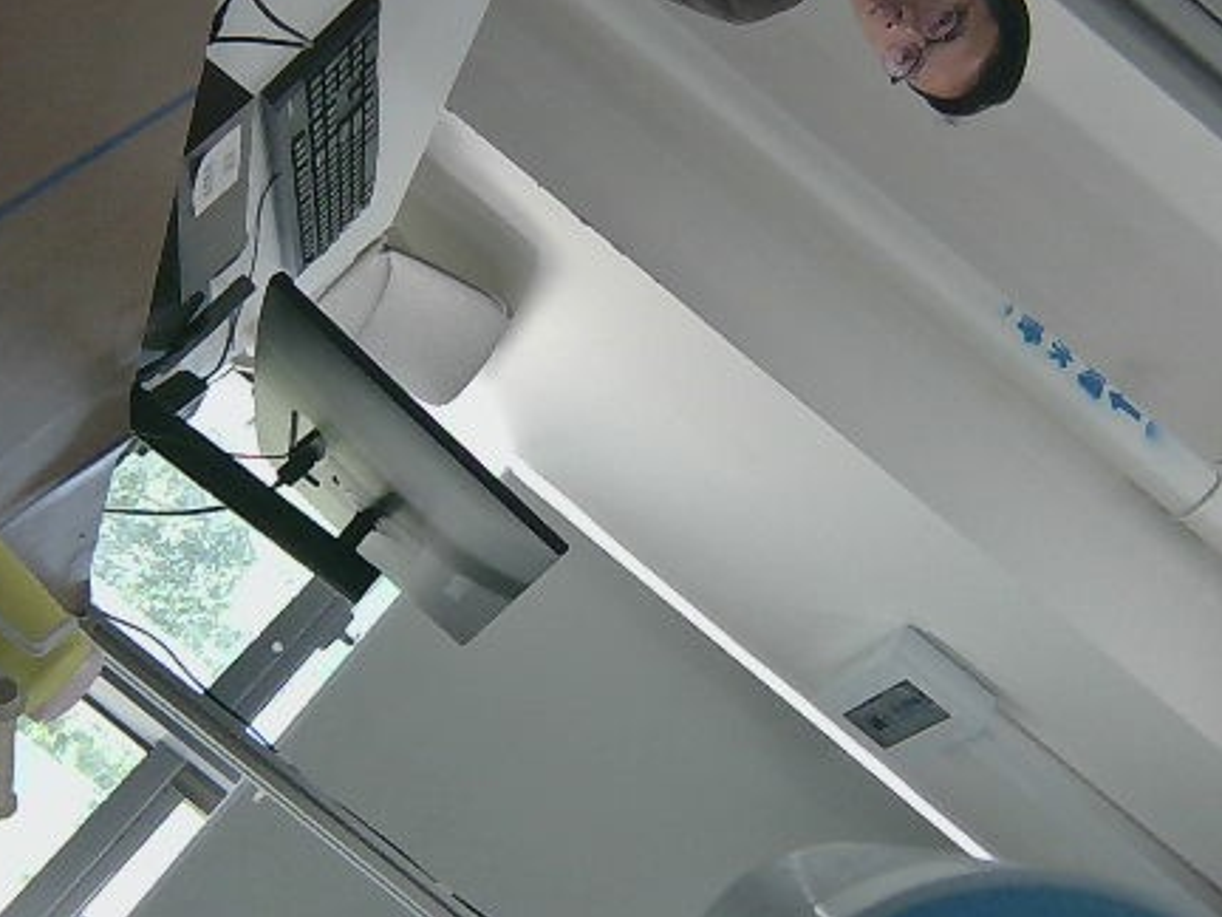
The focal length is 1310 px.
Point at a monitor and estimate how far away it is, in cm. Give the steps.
Pixel: (425, 513)
Edges: (256, 352), (514, 598)
Size in pixels = sqrt((514 - 256)**2 + (598 - 352)**2) = 356 px
Actual size ~ 31.4 cm
Depth = focal length * actual size / size in pixels = 1310 * 31.4 / 356 = 115.5 cm
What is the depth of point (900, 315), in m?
2.535
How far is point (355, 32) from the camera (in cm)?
116.2
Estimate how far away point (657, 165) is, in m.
2.490
